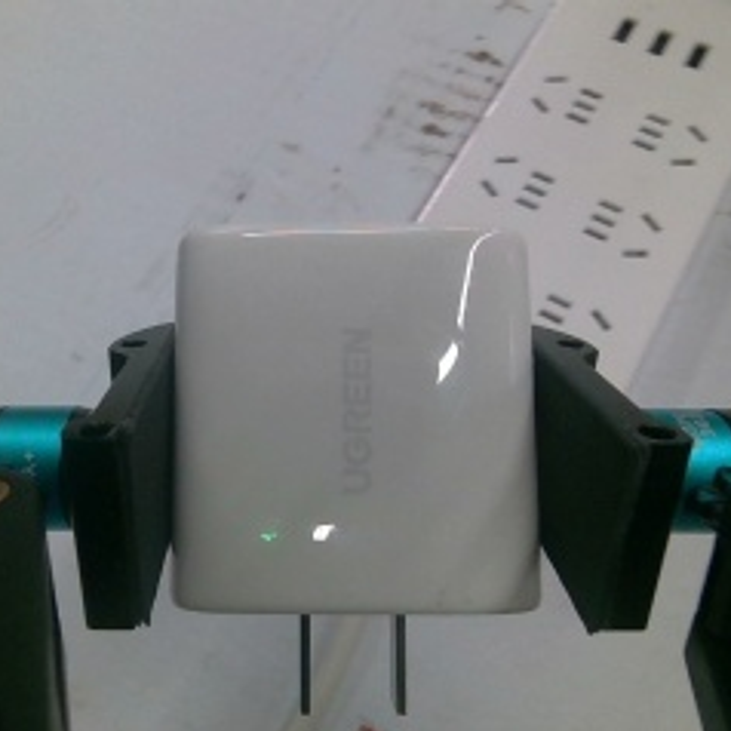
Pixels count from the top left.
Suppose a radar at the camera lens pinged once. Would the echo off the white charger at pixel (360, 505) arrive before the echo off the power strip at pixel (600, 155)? Yes
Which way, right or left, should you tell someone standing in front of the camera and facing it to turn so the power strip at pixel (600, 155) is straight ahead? Left
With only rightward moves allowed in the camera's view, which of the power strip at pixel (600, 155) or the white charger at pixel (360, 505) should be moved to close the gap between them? The white charger
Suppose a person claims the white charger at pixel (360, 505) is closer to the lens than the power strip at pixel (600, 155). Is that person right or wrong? Right
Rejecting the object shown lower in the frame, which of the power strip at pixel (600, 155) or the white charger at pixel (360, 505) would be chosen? The power strip
